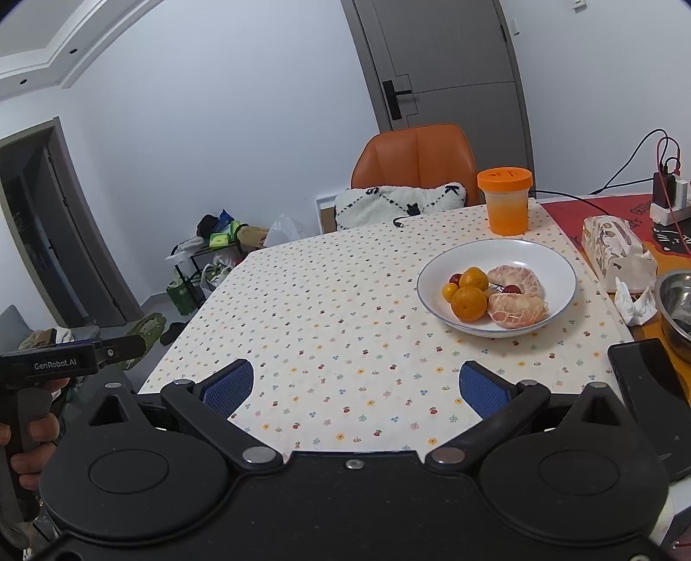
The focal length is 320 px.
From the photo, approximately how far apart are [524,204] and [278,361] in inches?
18.66

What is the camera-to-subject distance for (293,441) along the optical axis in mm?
297

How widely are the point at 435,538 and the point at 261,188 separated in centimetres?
214.8

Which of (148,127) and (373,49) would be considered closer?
(373,49)

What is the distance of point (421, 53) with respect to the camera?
1.427 metres

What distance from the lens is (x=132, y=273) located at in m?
2.443

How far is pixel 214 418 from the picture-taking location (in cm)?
6.8

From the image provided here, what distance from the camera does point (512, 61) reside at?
52.97 inches

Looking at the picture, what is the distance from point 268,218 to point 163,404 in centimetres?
213.4

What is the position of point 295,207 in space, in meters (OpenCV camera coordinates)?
(-0.386, -0.499, 2.031)

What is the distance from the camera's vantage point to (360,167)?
1.145 metres

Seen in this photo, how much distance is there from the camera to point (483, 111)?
1.556 meters

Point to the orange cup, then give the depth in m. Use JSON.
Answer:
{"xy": [506, 203], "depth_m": 0.501}

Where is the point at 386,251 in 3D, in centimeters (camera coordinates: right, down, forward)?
(6.0, -6.3, 60.6)

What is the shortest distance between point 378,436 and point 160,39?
255.8 centimetres

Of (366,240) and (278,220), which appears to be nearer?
(366,240)

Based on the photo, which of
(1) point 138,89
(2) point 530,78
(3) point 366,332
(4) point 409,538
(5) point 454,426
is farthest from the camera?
(1) point 138,89

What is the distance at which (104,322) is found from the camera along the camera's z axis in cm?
259.9
